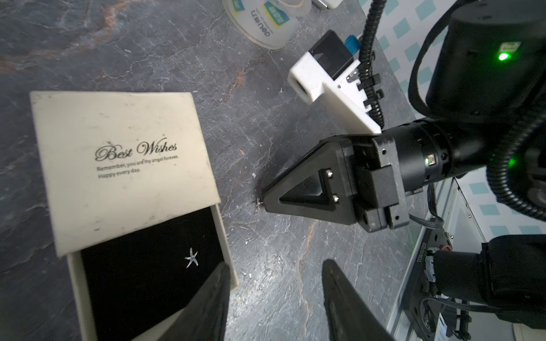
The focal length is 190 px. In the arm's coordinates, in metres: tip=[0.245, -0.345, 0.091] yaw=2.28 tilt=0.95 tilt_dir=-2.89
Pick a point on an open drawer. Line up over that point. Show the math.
Open drawer: at (138, 280)
Going straight down, the gripper lands at: (225, 260)
Gap right in the image: about -0.058 m
Gap up in the image: about -0.006 m
Image right, in the arm's axes = (cos(yaw), sin(yaw)) = (cos(2.28), sin(2.28)) = (-0.651, 0.759)
Image up, in the arm's axes = (-sin(yaw), cos(yaw)) = (-0.759, -0.651)
Move = gap right * image right + gap up * image up = -0.058 * (-0.651, 0.759) + (-0.006) * (-0.759, -0.651) = (0.042, -0.040) m
New position = tip + move = (0.245, -0.345) + (0.042, -0.040) = (0.287, -0.385) m
Length of the move = sqrt(0.042^2 + (-0.040)^2) = 0.058 m
Lined up before moving (within 0.02 m)? 0.058 >= 0.02, so no
